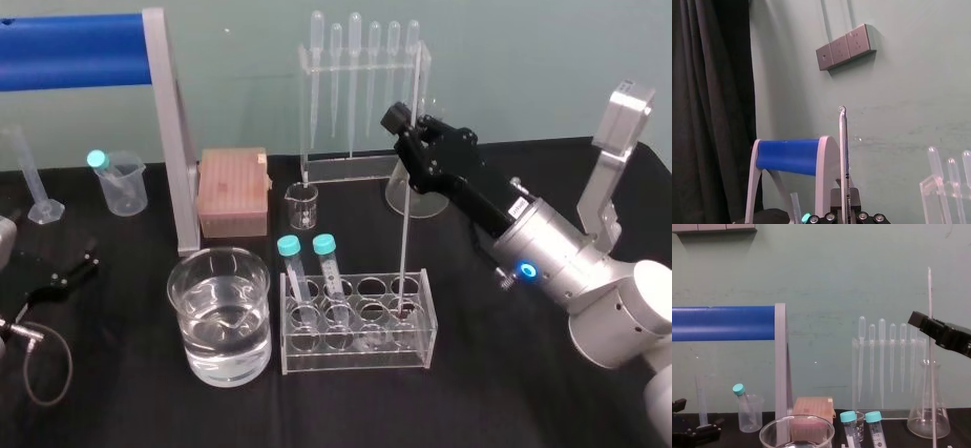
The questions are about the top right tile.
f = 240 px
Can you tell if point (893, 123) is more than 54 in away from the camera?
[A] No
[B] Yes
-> A
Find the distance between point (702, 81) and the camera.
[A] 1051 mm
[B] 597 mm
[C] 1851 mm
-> A
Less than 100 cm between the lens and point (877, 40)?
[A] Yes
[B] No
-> A
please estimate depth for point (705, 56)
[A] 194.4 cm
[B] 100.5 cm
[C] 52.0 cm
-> B
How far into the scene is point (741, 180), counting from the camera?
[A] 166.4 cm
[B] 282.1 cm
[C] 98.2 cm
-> C
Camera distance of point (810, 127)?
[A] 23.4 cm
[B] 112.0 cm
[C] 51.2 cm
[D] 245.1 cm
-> B
